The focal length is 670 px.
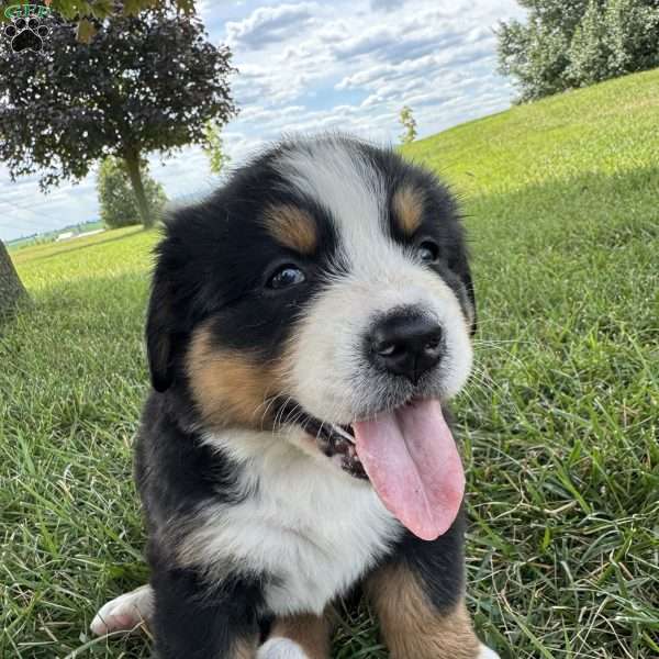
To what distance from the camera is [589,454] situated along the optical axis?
2246 mm

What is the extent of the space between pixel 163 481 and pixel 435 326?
902mm

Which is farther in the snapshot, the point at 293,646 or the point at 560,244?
the point at 560,244

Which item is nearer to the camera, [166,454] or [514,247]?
[166,454]

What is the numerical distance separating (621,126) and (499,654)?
41.1 ft

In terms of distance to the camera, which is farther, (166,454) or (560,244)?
(560,244)

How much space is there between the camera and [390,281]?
1.67 m

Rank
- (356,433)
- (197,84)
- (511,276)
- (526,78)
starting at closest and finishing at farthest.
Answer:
1. (356,433)
2. (511,276)
3. (197,84)
4. (526,78)

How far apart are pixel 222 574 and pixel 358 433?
53cm

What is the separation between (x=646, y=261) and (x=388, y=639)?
131 inches

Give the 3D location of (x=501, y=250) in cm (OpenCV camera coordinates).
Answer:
(146, -67, 573)

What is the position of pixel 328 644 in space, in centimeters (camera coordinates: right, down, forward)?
(0, 91, 195)

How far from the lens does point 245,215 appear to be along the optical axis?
1787 mm

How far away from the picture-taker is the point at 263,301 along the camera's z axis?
5.73ft

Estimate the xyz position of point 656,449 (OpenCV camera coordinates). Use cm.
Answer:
(107, 39, 221)

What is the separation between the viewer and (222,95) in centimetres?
2012

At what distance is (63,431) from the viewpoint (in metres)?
3.37

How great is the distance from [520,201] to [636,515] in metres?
6.78

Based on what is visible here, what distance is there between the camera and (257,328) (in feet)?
5.72

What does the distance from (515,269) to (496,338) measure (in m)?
1.51

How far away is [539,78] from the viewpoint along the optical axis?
31.6 meters

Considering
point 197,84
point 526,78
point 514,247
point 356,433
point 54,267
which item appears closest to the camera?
point 356,433

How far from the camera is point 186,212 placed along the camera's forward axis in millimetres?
1977
